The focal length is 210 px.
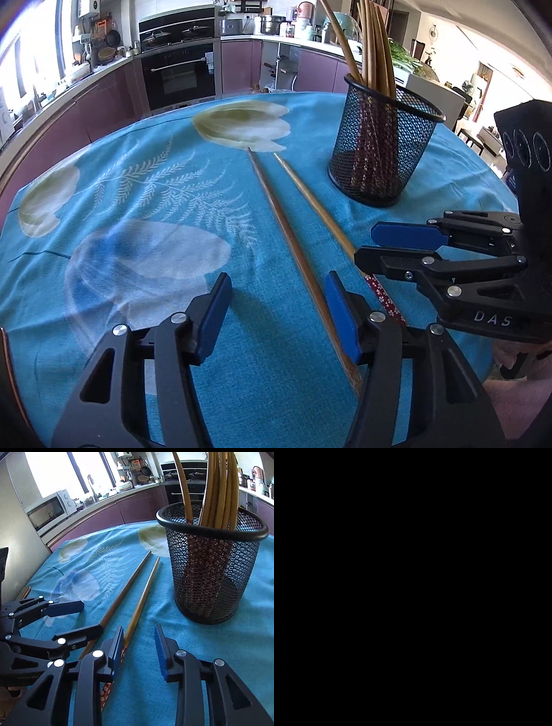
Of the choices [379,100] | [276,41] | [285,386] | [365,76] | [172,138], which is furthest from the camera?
[276,41]

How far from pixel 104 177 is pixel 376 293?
28.0cm

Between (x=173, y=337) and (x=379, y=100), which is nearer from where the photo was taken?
(x=173, y=337)

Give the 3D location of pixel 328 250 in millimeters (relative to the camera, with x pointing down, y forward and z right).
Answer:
(20, 148, 35)

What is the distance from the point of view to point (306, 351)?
0.105 meters

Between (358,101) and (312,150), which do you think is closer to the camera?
(358,101)

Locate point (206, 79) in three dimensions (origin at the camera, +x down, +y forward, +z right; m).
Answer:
(-1.528, 1.794, -0.766)

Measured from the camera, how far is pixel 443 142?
30.6 centimetres

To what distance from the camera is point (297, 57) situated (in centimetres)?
120.2

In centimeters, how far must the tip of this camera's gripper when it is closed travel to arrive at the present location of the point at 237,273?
2.6

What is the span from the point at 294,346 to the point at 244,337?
29 mm

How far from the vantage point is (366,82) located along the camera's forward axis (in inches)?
5.80

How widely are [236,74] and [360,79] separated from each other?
2.375 meters

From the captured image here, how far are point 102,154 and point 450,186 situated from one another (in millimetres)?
459

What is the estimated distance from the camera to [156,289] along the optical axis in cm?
11.9

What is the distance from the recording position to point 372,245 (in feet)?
0.503

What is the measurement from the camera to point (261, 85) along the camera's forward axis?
178.5 cm

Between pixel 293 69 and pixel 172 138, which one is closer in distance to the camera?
pixel 172 138

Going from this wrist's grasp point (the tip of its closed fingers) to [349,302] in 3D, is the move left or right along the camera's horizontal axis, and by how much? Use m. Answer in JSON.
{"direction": "right", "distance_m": 0.032}

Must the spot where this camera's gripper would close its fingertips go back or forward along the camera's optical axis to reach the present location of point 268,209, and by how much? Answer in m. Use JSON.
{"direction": "forward", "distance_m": 0.037}

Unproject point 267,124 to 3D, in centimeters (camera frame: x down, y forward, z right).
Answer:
(-12.8, 25.5, -1.4)

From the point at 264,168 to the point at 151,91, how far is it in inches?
91.93

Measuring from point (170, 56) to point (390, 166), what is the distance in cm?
235.2

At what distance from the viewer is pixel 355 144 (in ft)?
0.519

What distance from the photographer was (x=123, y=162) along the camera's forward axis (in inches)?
7.24

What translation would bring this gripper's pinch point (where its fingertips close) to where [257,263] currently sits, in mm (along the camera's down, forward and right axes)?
(-8, 9, -14)

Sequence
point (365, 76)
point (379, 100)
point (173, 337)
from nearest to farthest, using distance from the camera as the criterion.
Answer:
point (173, 337) → point (379, 100) → point (365, 76)
